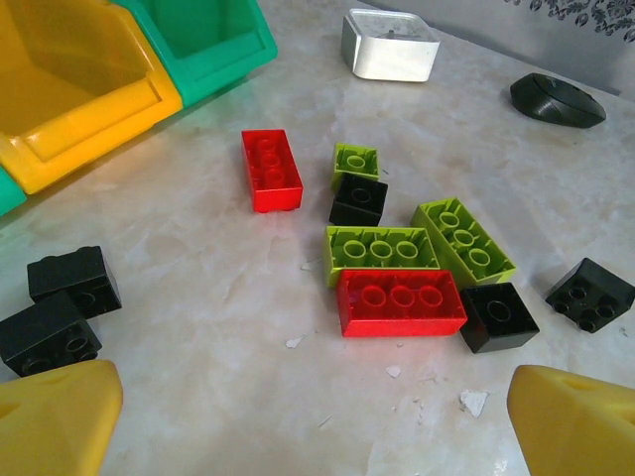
Q1. wrist cam: the small white clock seen at (389, 45) above or below the jaws' center line, how far
Give it in centimetres. Return JSON. Use signs: + is down.
A1. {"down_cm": -7.8}

Q2. Please report the left/right offset of the red lego seen at (402, 302) from the gripper. Give it in centimetres. Return JSON. Use signs: + is right.
A2. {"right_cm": 4.8}

Q3. Work out how far left or right the small white clock seen at (389, 45) is from the claw. Give it in centimetres. Return JSON. Positive means right.
A3. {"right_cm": 7.3}

Q4. If the end effector travels 20 cm straight along where it's pointed, does it stop short of the small white clock seen at (389, 45)? Return JSON.
A4. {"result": true}

